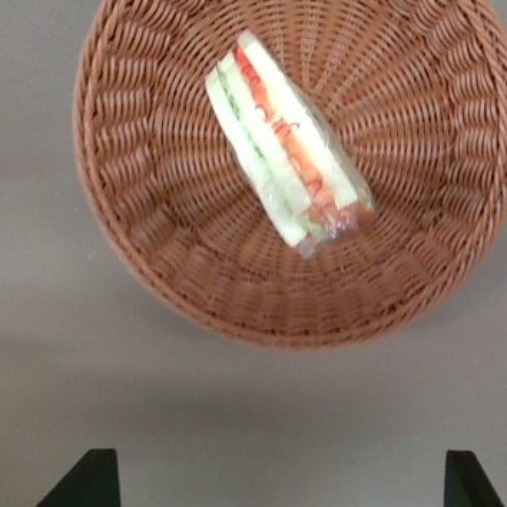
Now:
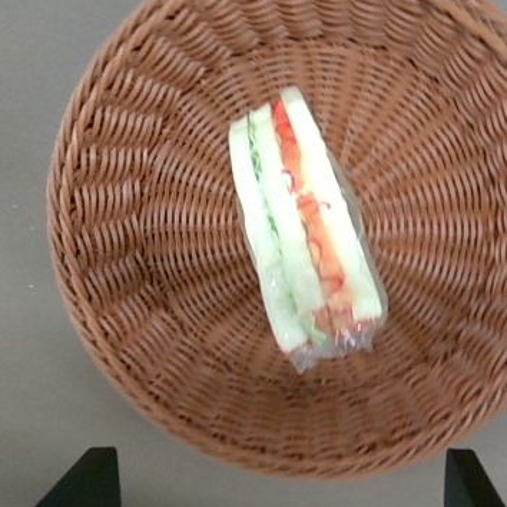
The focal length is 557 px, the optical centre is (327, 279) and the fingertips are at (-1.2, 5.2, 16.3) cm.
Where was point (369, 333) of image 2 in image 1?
[352, 215]
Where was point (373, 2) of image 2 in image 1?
out of view
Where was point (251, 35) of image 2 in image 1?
out of view
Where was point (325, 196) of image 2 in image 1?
[294, 118]
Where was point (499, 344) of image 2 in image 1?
[474, 199]
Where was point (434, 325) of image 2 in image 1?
[420, 198]
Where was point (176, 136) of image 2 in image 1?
[165, 100]
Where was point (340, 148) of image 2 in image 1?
[300, 71]
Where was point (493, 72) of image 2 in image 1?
out of view
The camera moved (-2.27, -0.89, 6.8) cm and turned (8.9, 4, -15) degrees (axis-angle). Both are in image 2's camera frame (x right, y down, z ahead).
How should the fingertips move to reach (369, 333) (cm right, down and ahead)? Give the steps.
Same point in image 1: (352, 215)
Lens distortion: small
Corrected for the turn = (352, 215) rotated by (-8.9, -4, 15) degrees = (318, 304)
Shift in x = 318 - 369 = -51 px
Pixels from centre = 318 - 327 = -9 px
Depth = (focal length * move right - pixels from centre * move ahead) / shift = (557 * (-2.27) - (-9) * 6.8) / (-51) = (-1264.39 - (-61.2)) / (-51) = -1203.19 / (-51) = 23.6 cm
Right of the camera = (x - centre x) * depth / focal length = (369 - 327) * 23.6 / 557 = 1.8 cm
Down from the camera = (y - centre y) * depth / focal length = (333 - 279) * 23.6 / 557 = 2.3 cm
From the fingertips = (right, down, depth) - fingertips = (1.8, 2.3, 23.6) - (-1.2, 5.2, 16.3) = (3.0, -2.9, 7.3) cm
If I closed now, would that point be between the fingertips? no
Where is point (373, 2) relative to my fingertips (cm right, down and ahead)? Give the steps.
Same point in image 1: out of view, so can't triangulate
Estimated depth ~ 28.8 cm
Right of the camera ~ 2.4 cm
Down from the camera ~ -14.5 cm
From the fingertips = (right, down, depth) - fingertips = (2.4, -14.5, 28.8) - (-1.2, 5.2, 16.3) = (3.6, -19.7, 12.5) cm
If I closed now, would that point be between the fingertips? no
